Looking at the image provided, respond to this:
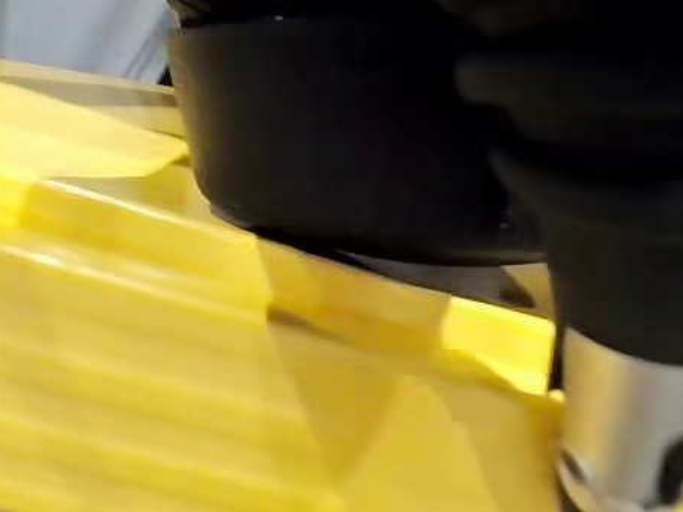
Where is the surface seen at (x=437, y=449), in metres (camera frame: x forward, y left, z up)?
(0.082, -0.017, -0.035)

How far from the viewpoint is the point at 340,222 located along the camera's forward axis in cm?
8.3

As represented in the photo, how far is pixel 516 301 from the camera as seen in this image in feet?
0.36

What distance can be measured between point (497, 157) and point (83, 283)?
68 millimetres

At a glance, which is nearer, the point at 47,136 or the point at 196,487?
the point at 196,487

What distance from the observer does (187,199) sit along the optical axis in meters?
0.10

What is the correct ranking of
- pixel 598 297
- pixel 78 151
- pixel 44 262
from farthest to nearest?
pixel 78 151
pixel 44 262
pixel 598 297

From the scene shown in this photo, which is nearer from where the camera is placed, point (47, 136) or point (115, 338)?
point (115, 338)

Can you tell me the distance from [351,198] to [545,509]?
2.64 inches

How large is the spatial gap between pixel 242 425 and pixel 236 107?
55mm

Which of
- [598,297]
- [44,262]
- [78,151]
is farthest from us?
[78,151]

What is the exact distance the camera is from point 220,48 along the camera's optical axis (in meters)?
0.08

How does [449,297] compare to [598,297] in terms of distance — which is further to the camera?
[449,297]

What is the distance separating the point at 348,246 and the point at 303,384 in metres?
0.03

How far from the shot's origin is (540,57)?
0.05 metres

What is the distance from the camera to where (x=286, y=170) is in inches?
3.29

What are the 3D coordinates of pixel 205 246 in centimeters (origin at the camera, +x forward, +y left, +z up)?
(8.9, 2.5, 0.2)

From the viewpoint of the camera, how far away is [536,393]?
0.267 ft

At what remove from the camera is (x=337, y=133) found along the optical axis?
7.7cm

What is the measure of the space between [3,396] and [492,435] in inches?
3.35

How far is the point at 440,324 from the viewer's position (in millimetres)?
87

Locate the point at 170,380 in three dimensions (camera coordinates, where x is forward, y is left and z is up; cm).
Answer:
(8.3, 3.0, -2.2)

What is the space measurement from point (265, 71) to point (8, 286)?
5.4 cm
